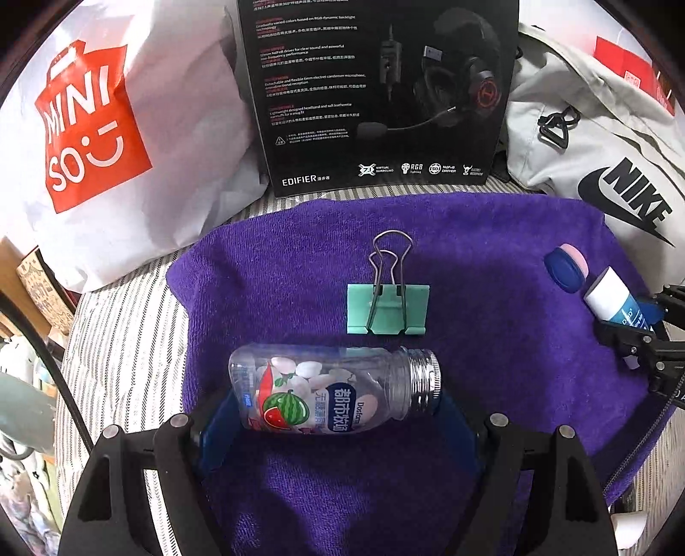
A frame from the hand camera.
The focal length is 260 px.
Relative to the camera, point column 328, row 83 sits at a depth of 13.7cm.
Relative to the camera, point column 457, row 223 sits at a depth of 15.8cm.
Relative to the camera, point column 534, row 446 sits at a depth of 5.6cm.
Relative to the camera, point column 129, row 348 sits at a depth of 14.3cm.
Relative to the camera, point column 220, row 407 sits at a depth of 7.9cm.
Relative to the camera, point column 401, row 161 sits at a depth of 19.8cm.
